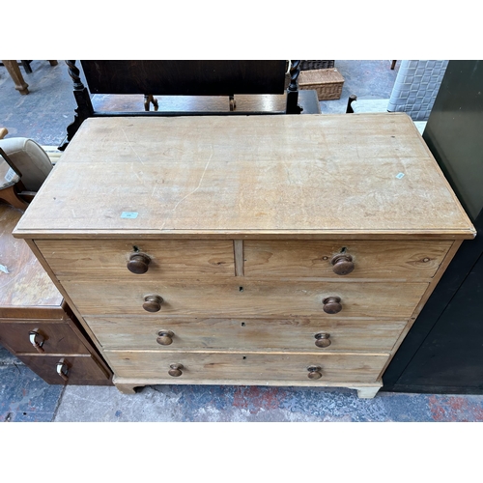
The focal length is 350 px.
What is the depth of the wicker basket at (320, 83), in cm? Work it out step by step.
Endpoints: (298, 84), (343, 84)
Actual size ≈ 37.8 cm
Size in the image = 343 - 298 = 45 px
Distance from the camera = focal length · actual size / size in the image = 350 · 37.8 / 45 = 294.0 cm
